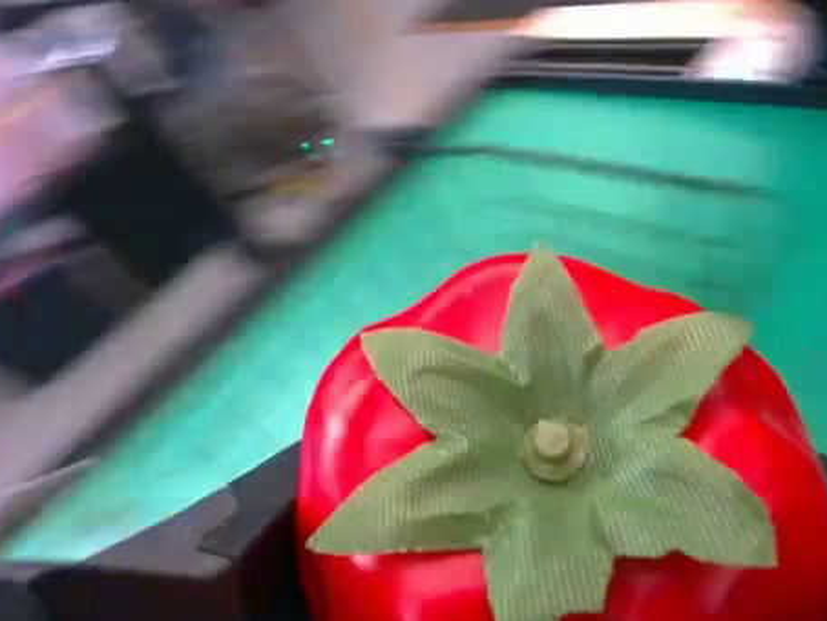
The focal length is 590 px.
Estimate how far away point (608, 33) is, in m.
0.64
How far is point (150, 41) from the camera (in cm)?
230.8
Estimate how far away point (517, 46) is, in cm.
70.6
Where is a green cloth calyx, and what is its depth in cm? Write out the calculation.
Location: (559, 481)
Edge pixels: (409, 412), (774, 540)
Size in pixels = √((774 − 409)² + (540 − 412)²) = 387 px
True size ≈ 4.1 cm
Depth = focal length × true size ÷ size in pixels = 590 × 4.1 ÷ 387 = 6.3 cm
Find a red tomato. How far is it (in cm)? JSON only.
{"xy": [397, 603], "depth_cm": 6.3}
